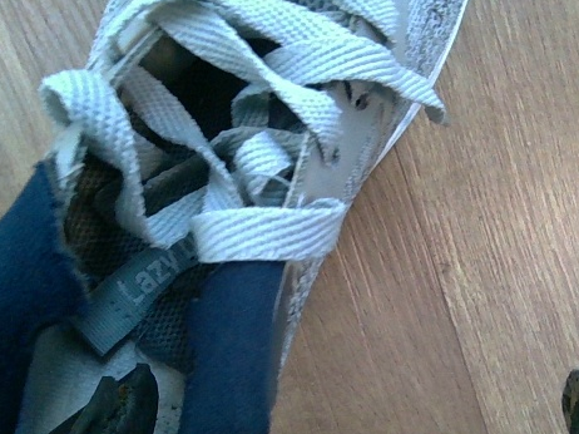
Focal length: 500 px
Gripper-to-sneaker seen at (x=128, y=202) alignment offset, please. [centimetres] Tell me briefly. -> You'd go 3.9 cm left and 3.9 cm up.
